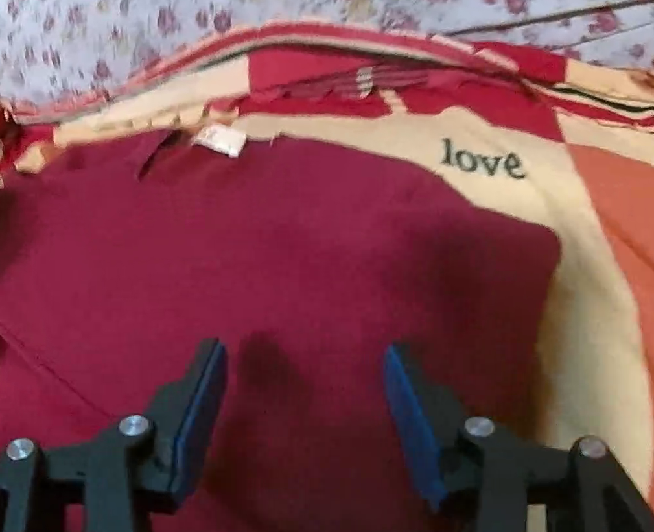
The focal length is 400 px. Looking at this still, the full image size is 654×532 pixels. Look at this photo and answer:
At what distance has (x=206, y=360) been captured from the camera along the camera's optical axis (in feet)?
0.348

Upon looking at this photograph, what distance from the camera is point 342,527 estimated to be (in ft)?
0.336

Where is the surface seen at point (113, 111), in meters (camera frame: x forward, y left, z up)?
(0.361, 0.229, 0.166)

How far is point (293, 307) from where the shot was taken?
0.506 ft

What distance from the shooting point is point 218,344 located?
115mm

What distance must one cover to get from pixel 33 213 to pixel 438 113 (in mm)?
297

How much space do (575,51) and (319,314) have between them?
0.985 feet

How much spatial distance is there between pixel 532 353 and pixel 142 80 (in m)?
0.420

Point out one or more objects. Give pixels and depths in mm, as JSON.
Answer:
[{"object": "dark red cotton garment", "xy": [216, 257], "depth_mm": 180}, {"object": "small white label", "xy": [219, 141], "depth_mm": 257}]

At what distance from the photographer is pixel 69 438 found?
5.46 inches

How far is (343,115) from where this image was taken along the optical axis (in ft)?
0.924

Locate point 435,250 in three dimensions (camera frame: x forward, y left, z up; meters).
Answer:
(0.157, -0.044, 0.006)

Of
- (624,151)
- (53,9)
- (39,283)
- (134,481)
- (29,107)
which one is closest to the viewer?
(134,481)

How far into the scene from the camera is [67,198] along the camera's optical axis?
23.4 cm

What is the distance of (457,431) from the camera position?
79 mm

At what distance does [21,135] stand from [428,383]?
586 millimetres

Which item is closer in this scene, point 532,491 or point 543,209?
point 532,491

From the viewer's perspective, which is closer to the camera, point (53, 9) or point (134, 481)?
point (134, 481)
